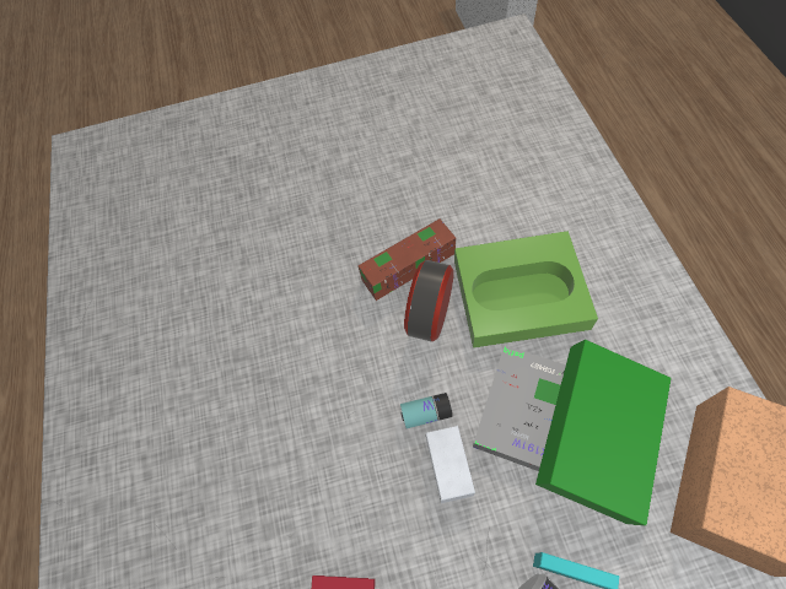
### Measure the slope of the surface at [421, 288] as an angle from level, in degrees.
11°

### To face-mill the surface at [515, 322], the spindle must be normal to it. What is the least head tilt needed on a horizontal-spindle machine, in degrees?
90°

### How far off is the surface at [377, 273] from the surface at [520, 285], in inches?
6.6 inches

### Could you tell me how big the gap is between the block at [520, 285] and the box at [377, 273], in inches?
0.3 inches

